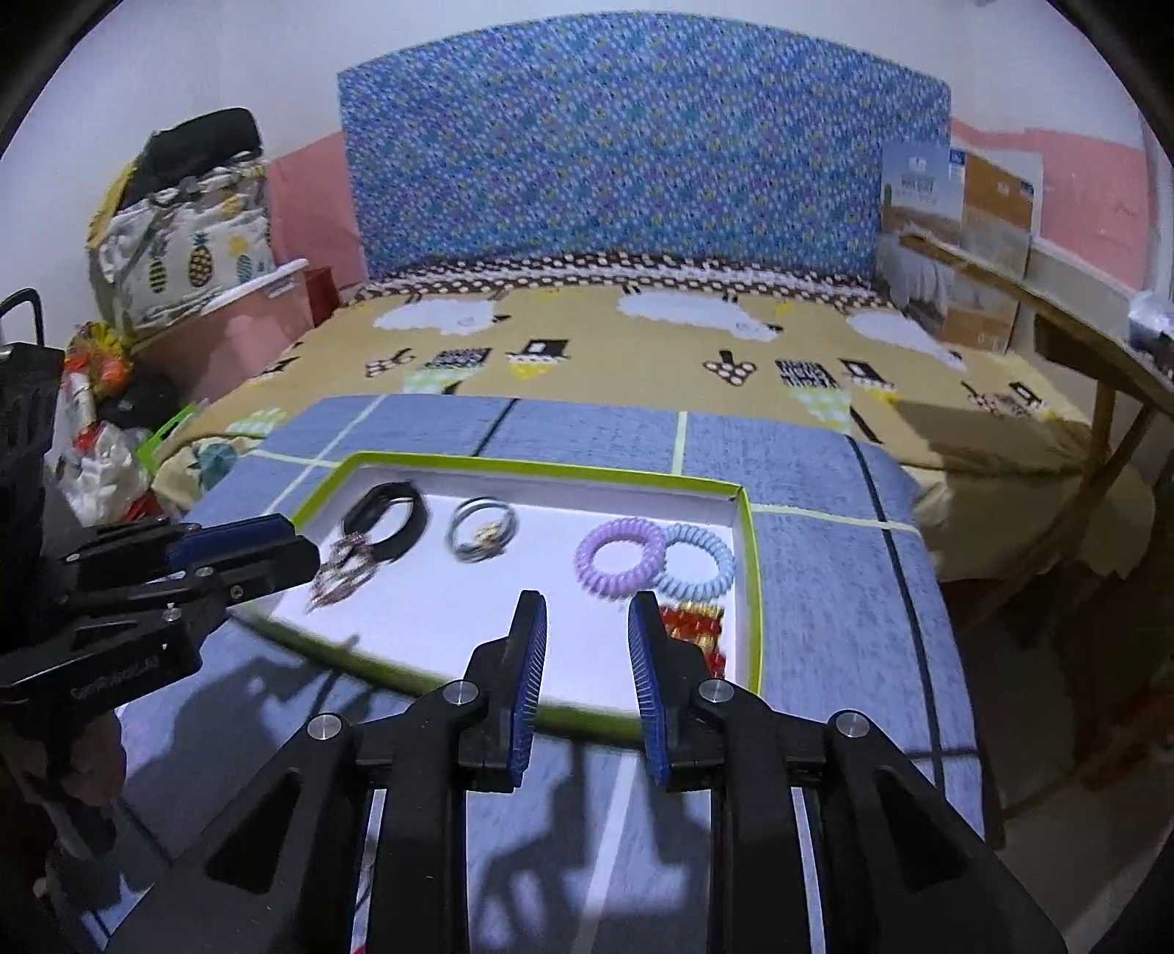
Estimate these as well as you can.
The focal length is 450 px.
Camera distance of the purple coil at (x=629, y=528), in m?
0.267 m
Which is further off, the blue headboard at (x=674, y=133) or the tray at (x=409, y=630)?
the blue headboard
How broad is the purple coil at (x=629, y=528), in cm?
5.1 cm
